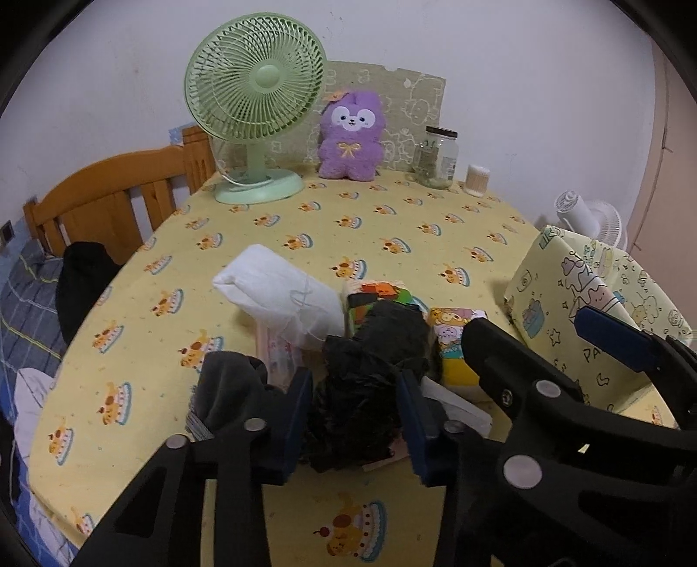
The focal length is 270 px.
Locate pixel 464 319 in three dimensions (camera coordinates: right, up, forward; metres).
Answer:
(0.086, -0.011, 0.194)

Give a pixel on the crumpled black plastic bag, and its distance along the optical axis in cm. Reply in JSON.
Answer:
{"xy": [375, 371], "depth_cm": 12.0}

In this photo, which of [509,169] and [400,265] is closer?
[400,265]

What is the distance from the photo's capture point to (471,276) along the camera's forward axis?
281mm

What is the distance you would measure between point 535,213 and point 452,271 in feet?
2.303

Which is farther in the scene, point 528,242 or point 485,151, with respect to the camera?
point 485,151

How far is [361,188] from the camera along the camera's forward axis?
479 mm

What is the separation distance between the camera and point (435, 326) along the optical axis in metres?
0.188

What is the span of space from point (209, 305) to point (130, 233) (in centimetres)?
69.3

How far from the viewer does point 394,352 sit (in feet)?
0.424

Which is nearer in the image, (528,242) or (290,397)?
(290,397)

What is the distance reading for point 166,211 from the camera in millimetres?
568

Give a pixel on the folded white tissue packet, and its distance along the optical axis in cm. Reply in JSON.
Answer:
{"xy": [458, 408], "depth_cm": 14.0}

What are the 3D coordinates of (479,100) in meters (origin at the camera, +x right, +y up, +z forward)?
(0.325, 0.520, 0.477)

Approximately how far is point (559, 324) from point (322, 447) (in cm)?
18.6

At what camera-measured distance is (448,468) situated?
0.204 ft

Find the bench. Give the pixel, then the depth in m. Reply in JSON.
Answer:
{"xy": [156, 165], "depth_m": 0.479}

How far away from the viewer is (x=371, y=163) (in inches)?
19.54

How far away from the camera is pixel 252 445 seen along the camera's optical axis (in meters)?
0.066

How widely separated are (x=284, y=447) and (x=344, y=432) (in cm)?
4.9
